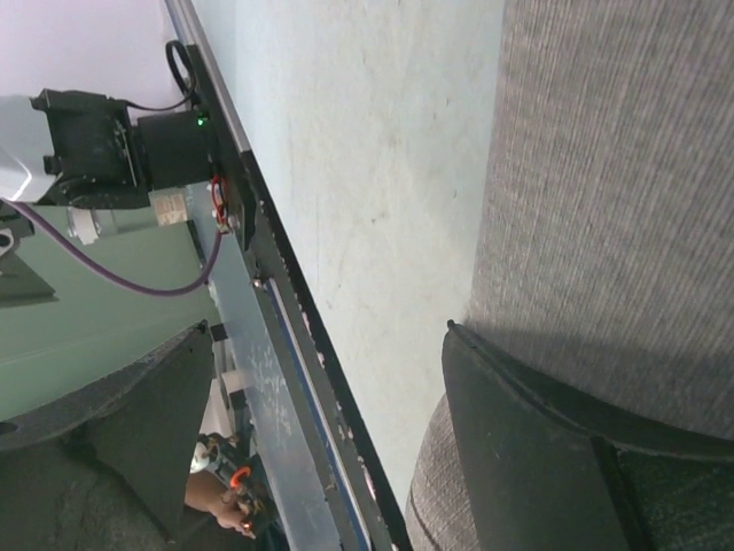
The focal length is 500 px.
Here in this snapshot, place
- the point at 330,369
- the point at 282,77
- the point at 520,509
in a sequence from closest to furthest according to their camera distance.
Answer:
the point at 520,509, the point at 282,77, the point at 330,369

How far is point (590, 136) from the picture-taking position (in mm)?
90

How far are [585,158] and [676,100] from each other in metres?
0.019

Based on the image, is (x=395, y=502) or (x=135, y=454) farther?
(x=395, y=502)

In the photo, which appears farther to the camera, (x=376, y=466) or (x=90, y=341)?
(x=90, y=341)

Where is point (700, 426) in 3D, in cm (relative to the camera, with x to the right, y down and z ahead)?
(5.4, 2.5, 8.4)

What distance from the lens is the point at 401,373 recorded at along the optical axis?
0.201 meters

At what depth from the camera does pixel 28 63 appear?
0.597 m

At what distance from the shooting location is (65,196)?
1.206 feet

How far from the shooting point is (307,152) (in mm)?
239

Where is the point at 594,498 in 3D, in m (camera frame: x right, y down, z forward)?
(0.030, 0.029, 0.066)

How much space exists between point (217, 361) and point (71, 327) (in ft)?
2.118

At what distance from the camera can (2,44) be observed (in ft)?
1.859

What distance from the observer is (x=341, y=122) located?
19.4 cm

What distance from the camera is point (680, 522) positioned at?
56 millimetres

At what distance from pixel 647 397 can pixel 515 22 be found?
75mm

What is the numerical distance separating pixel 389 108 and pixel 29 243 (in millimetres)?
1119

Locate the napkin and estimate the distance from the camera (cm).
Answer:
(645, 172), 8.2 cm
